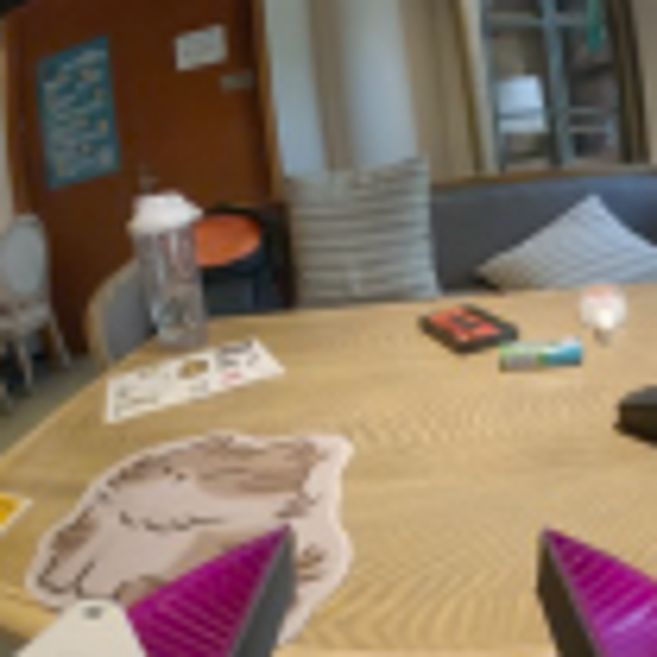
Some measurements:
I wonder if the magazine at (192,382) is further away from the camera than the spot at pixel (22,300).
no
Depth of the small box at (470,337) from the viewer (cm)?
60.6 centimetres
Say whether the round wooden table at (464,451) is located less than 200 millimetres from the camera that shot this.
no
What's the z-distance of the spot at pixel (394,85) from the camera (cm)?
259.7 centimetres
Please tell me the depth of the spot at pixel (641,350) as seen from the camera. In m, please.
0.521 metres
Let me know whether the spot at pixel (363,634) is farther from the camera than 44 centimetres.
no
